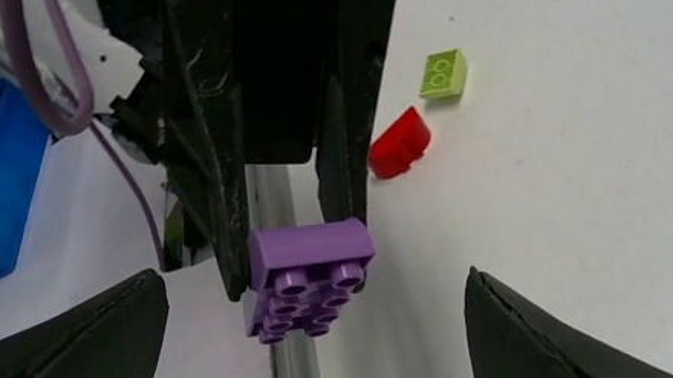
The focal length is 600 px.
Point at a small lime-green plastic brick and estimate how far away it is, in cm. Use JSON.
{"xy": [444, 77], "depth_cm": 52.4}
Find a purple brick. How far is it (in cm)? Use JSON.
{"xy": [308, 268], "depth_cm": 17.2}
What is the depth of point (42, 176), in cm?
89.4
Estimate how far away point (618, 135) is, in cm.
43.2
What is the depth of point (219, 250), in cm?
20.0
